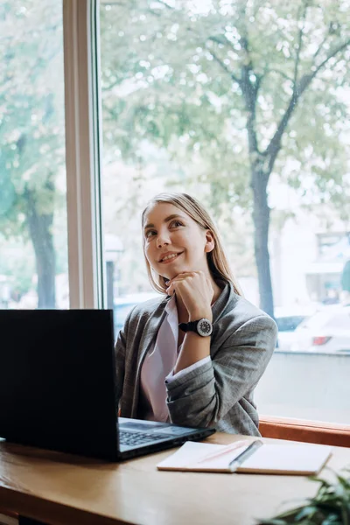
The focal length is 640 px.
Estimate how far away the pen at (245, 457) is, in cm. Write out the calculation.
Edges: (260, 439), (229, 470)
True span across the line of sight ~ 8.5 cm
Apparent span = sqrt((260 - 229)**2 + (470 - 439)**2) = 44 px
Distance from the camera = focal length * true span / apparent span = 640 * 8.5 / 44 = 123.6 cm
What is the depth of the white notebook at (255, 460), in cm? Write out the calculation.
Edges: (173, 453), (329, 459)
True span across the line of sight ~ 30.0 cm
Apparent span = sqrt((329 - 173)**2 + (459 - 453)**2) = 156 px
Distance from the camera = focal length * true span / apparent span = 640 * 30.0 / 156 = 123.1 cm
